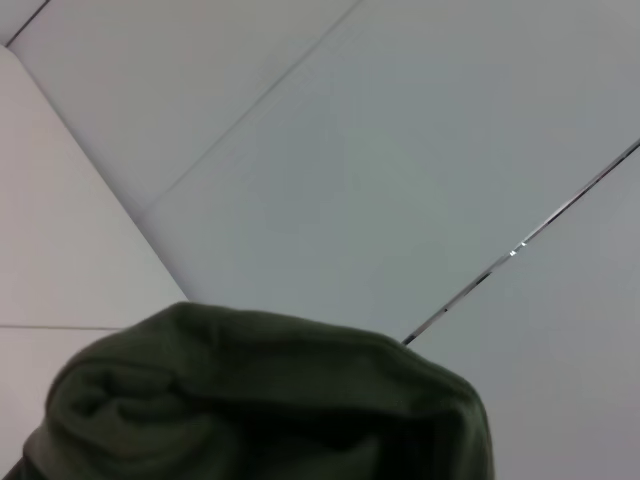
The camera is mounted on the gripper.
1. the camera and the spot at pixel (200,277) less than 1000 mm apart?
Yes.
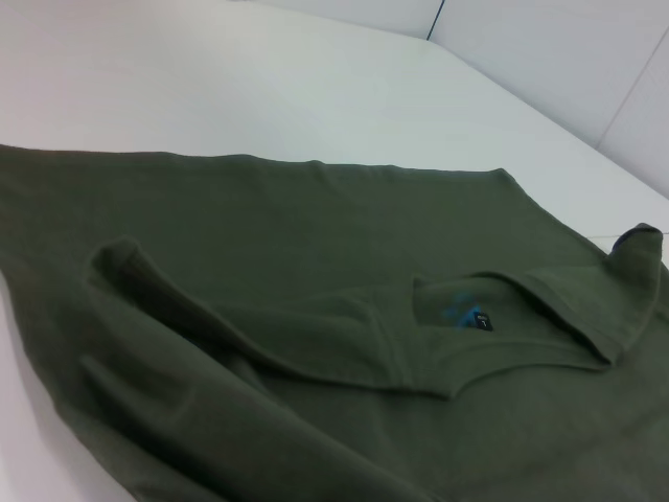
2. the camera and the spot at pixel (627,371) less than 680 mm apart?
Yes.
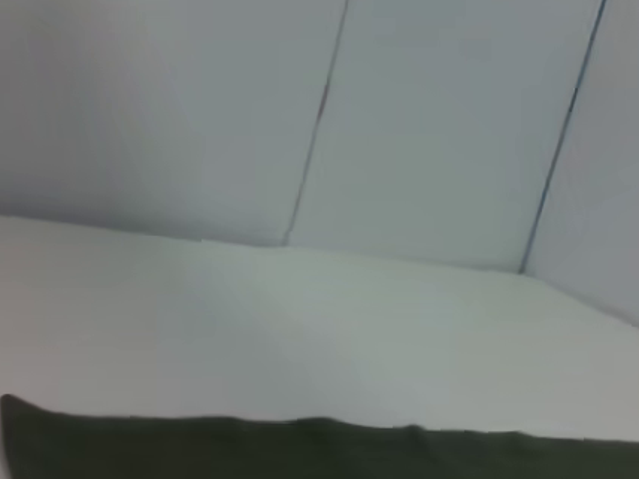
3. the camera and the spot at pixel (333,135) less than 2000 mm apart?
Yes.
